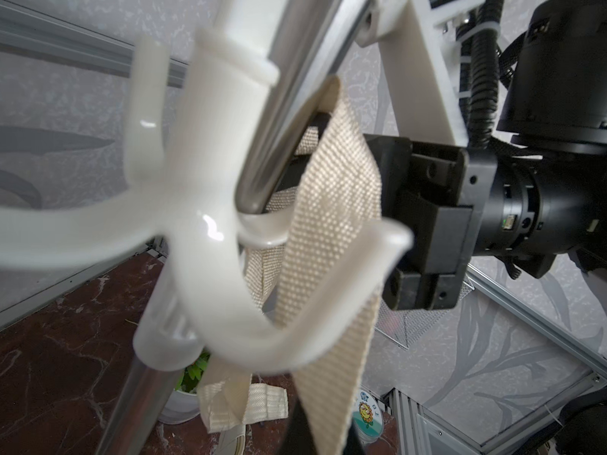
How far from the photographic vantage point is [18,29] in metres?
0.246

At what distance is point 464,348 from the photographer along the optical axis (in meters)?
0.593

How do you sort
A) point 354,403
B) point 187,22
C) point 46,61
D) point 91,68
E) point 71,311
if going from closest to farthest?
point 354,403 → point 46,61 → point 91,68 → point 187,22 → point 71,311

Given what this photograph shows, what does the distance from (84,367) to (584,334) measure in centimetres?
94.8

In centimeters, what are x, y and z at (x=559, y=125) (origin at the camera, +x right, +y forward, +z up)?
(12.7, 11.7, 4.7)

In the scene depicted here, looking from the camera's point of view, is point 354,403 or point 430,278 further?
point 430,278

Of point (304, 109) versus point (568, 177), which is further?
point (568, 177)

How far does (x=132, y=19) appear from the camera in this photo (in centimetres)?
35.2

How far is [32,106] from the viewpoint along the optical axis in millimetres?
316

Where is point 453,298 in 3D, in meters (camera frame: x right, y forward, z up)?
(0.064, 0.104, -0.028)

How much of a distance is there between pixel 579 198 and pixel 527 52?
0.260ft

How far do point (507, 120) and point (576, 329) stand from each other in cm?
66.9

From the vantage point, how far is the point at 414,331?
0.609m

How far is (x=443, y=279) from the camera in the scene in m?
0.100

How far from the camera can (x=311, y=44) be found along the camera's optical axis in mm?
62

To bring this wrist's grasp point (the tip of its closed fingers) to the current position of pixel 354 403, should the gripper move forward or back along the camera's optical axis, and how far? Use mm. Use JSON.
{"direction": "back", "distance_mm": 35}

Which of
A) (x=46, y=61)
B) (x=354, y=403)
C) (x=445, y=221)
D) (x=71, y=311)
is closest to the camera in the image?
(x=354, y=403)

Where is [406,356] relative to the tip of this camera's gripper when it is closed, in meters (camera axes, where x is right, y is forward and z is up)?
(0.261, 0.544, -0.260)

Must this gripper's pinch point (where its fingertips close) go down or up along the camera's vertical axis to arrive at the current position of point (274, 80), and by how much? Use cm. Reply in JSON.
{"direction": "up", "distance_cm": 7.7}

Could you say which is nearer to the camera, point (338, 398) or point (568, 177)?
point (338, 398)

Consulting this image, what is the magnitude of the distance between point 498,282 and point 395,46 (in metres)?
0.588

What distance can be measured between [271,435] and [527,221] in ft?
1.650

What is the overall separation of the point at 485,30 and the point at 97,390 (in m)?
0.559

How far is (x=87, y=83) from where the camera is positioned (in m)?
0.352

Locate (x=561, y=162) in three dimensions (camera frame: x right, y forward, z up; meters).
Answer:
(0.151, 0.138, 0.036)

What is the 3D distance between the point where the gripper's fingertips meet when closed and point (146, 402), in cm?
8.1

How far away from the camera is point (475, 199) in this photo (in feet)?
0.297
